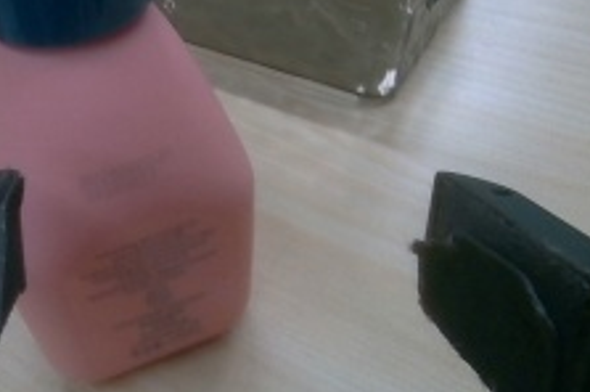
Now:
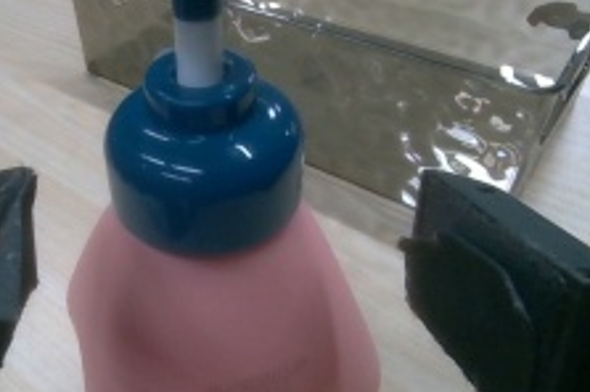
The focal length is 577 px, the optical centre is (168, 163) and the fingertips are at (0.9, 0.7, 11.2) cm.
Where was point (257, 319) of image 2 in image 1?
[120, 110]
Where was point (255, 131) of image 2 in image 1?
out of view
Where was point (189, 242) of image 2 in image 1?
[42, 33]
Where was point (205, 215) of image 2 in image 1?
[54, 4]
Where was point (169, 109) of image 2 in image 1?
out of view
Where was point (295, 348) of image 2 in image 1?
[157, 139]
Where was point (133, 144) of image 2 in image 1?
out of view
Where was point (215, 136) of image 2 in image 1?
out of view
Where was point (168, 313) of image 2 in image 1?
[39, 111]
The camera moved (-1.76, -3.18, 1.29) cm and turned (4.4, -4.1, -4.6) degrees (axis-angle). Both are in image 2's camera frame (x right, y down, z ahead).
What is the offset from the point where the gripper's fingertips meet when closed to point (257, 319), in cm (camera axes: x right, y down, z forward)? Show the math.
Match in image 1: (120, 110)
Lens distortion: small
Without the rotation = (120, 110) rotated by (-4.4, 4.1, 4.6) degrees = (164, 153)
Disparity in y = 153 - 319 = -166 px
Pixels from centre = 153 - 163 = -10 px
Depth = (focal length · move down - pixels from centre · move ahead) / disparity = (577 · (-3.18) - (-10) · 1.29) / (-166) = (-1834.86 - (-12.9)) / (-166) = -1821.96 / (-166) = 11.0 cm
Right of the camera = (x - centre x) · depth / focal length = (257 - 168) · 11.0 / 577 = 1.7 cm
Down from the camera = (y - centre y) · depth / focal length = (319 - 163) · 11.0 / 577 = 3.0 cm
From the fingertips = (right, down, depth) - fingertips = (1.7, 3.0, 11.0) - (0.9, 0.7, 11.2) = (0.8, 2.3, -0.2) cm
Between the fingers? no
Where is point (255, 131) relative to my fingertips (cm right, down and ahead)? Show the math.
Match in image 1: out of view, so can't triangulate
Depth ≈ 9.9 cm
Right of the camera = (x - centre x) · depth / focal length = (255 - 168) · 9.9 / 577 = 1.5 cm
Down from the camera = (y - centre y) · depth / focal length = (131 - 163) · 9.9 / 577 = -0.5 cm
From the fingertips = (right, down, depth) - fingertips = (1.5, -0.5, 9.9) - (0.9, 0.7, 11.2) = (0.6, -1.2, -1.3) cm
Between the fingers? maybe
